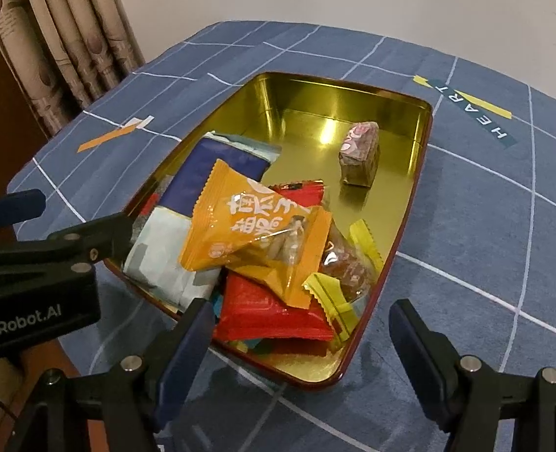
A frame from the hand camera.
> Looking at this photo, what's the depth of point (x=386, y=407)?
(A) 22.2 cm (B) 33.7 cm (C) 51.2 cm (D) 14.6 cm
(D)
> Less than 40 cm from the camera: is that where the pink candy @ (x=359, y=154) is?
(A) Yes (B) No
(A)
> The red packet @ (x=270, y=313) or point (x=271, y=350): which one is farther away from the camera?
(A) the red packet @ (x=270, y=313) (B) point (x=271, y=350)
(B)
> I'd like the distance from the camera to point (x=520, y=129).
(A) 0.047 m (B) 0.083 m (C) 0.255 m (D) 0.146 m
(C)
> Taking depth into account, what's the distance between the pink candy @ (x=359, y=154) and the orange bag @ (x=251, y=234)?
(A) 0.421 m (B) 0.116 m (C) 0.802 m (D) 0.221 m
(B)
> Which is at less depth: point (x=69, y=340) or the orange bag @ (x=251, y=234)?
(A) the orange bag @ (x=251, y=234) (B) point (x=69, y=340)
(A)
